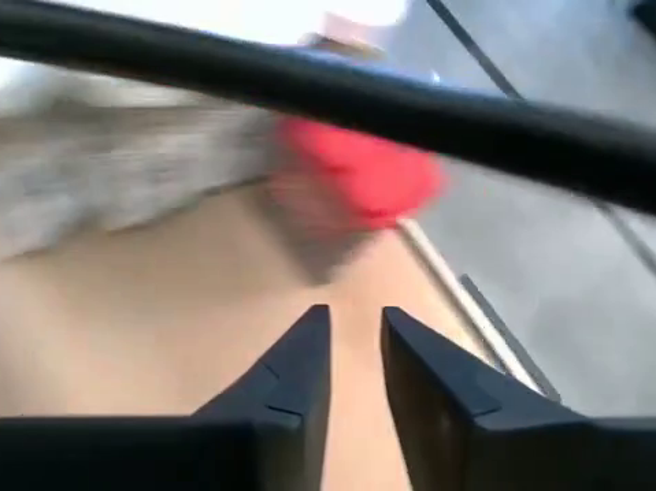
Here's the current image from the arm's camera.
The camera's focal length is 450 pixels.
[request] distance from camera to pixel (340, 49)?
[reply] Around 18 cm.
[request] If I'm looking through this camera, how far away is pixel (386, 454)?
[reply] Approximately 22 cm.
[request] what depth is pixel (417, 292) at
[reply] Roughly 26 cm from the viewpoint.
[request] Pixel (282, 249) vs pixel (555, 364): is the first one nearer the camera? (yes/no)
[reply] yes
